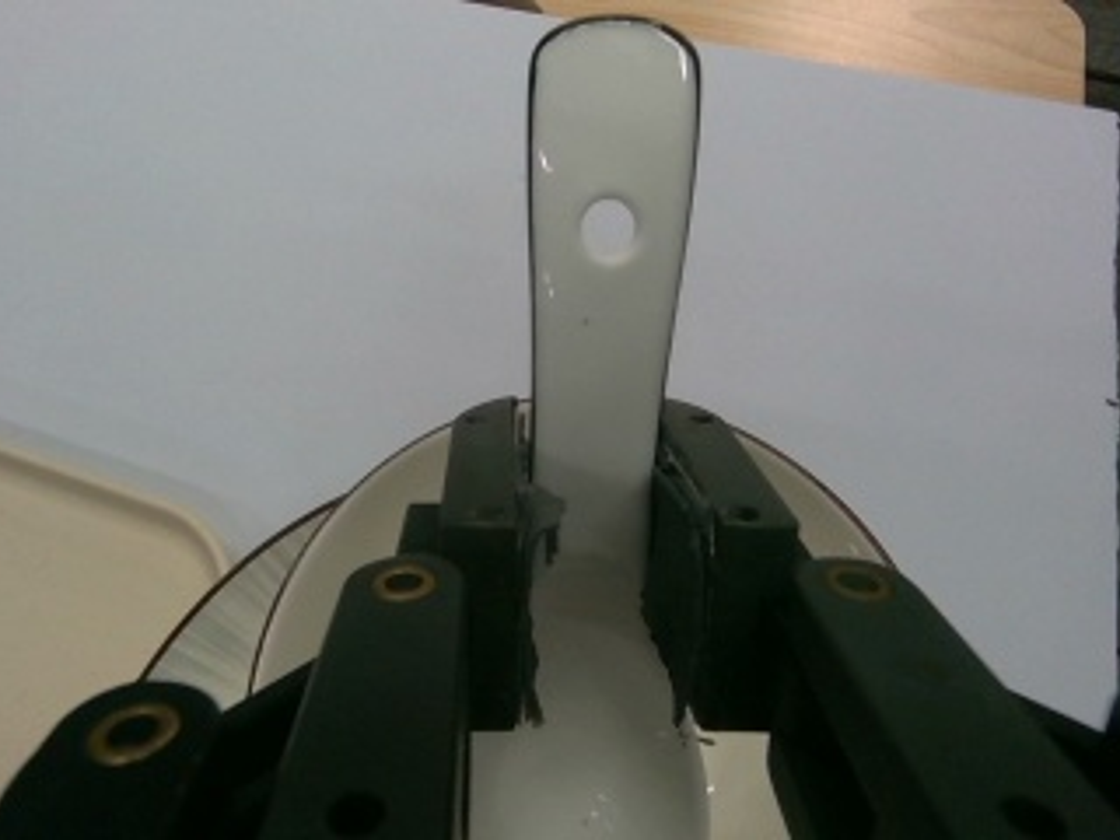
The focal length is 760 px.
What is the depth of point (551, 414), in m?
0.091
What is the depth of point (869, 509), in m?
0.213
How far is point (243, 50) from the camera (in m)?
0.313
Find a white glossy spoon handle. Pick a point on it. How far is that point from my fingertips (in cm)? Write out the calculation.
Where the fingertips would meet: at (576, 463), depth ≈ 11.2 cm
White glossy spoon handle: at (614, 85), depth ≈ 8.0 cm
Ahead = object depth - fingertip depth = 8.0 - 11.2 = -3.2 cm
Right of the fingertips ≈ 0.1 cm
Down from the fingertips ≈ -4.2 cm
Total distance = √(ahead² + right² + down²) = √((-3.2)² + 0.1² + (-4.2)²) = 5.3 cm
